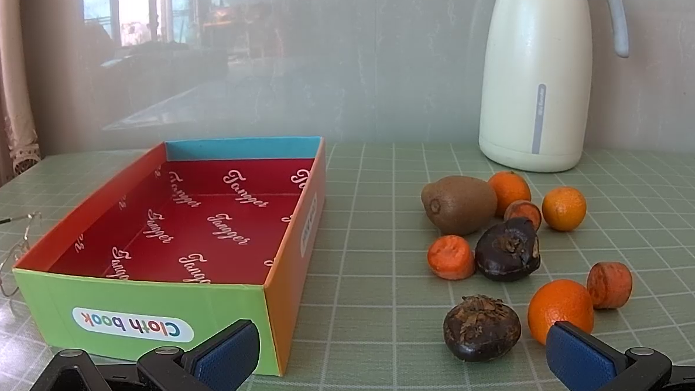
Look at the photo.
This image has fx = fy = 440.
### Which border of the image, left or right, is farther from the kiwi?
left

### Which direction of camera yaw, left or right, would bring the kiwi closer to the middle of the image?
right

